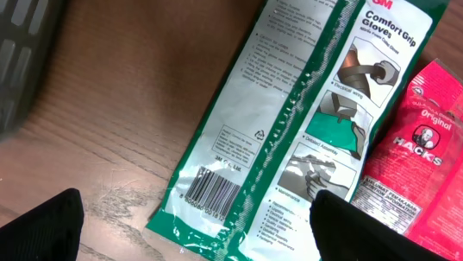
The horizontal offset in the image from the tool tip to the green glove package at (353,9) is 12.8 cm right.
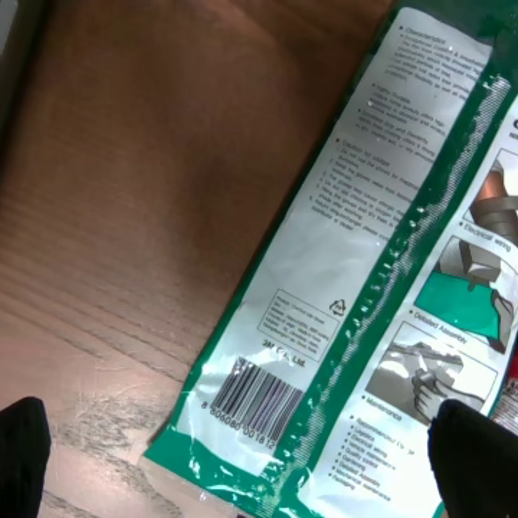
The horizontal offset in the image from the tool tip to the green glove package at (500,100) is 12.9 cm right.
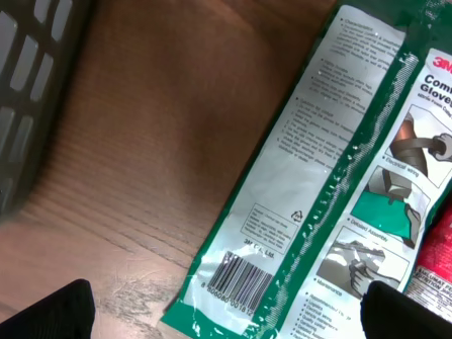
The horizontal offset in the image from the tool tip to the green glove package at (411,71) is 12.9 cm right.
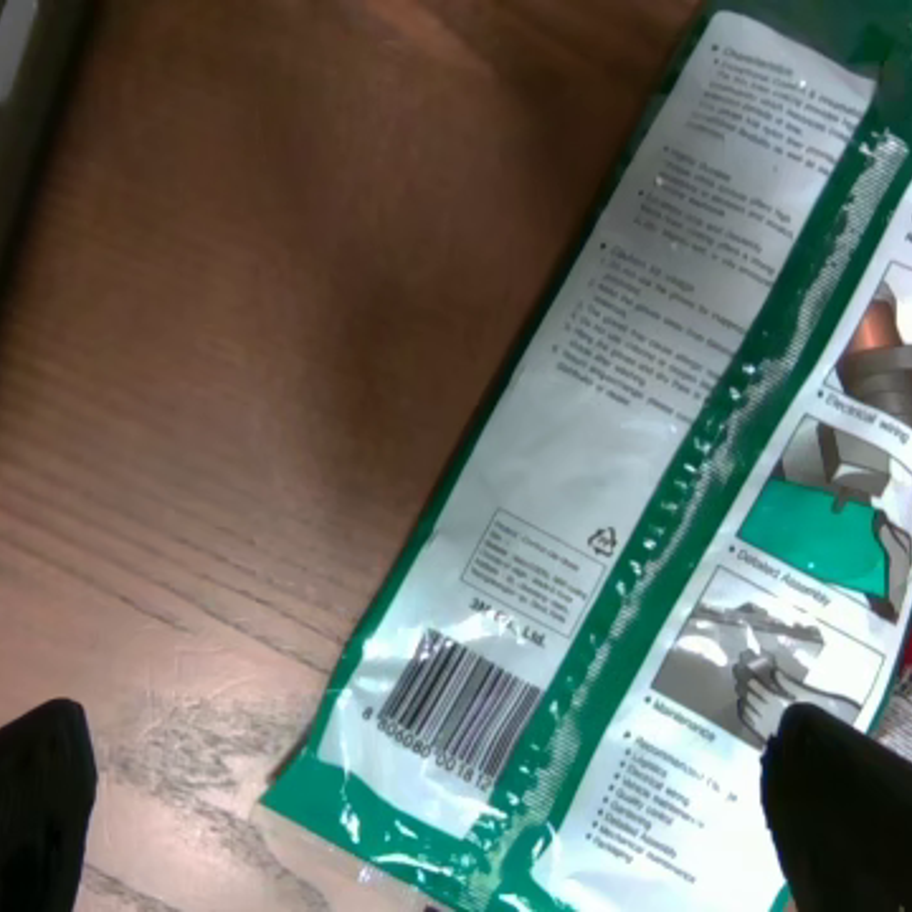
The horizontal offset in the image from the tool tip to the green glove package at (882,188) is 12.7 cm right.
